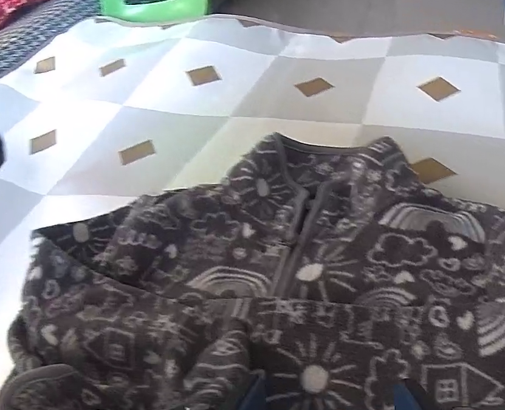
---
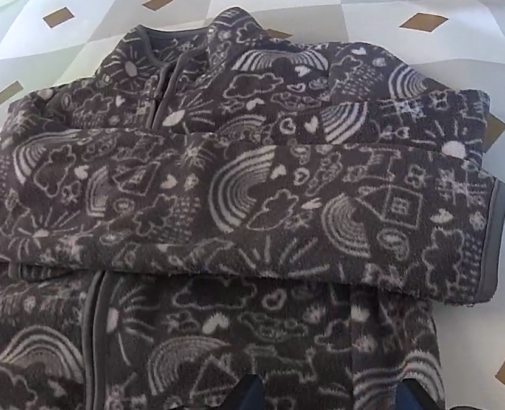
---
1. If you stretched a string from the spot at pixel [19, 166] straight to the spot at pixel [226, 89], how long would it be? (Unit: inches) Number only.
6.9
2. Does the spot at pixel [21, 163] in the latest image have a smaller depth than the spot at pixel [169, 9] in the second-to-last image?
yes
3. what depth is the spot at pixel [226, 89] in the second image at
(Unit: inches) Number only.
14.3
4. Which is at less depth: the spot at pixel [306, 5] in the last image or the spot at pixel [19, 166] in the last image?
spot at pixel [19, 166] in the last image
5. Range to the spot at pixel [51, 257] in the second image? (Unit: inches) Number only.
10.5
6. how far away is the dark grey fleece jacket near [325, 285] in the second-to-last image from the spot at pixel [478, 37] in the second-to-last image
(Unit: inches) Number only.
22.5
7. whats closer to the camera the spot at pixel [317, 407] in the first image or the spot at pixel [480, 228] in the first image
spot at pixel [317, 407] in the first image
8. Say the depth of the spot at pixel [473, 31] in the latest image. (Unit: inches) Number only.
16.1
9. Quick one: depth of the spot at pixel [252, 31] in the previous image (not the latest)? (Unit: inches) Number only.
30.2
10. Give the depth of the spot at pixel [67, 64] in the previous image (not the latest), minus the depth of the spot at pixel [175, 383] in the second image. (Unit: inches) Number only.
22.1
